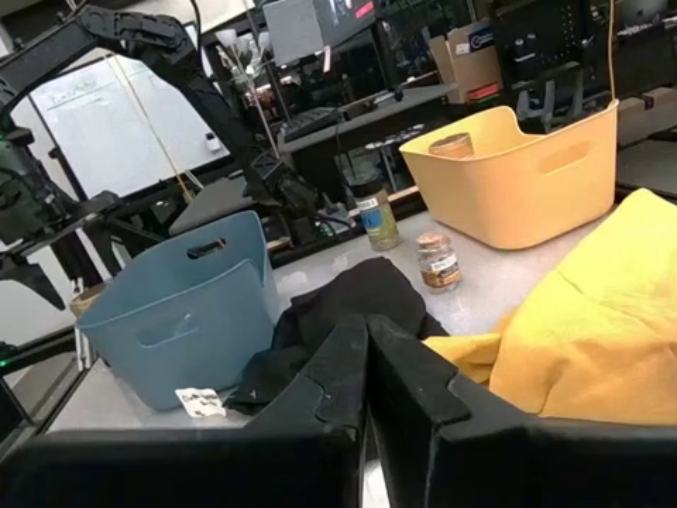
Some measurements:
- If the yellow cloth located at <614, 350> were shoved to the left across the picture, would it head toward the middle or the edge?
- The middle
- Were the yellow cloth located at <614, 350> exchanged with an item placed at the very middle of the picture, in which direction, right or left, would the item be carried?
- Right
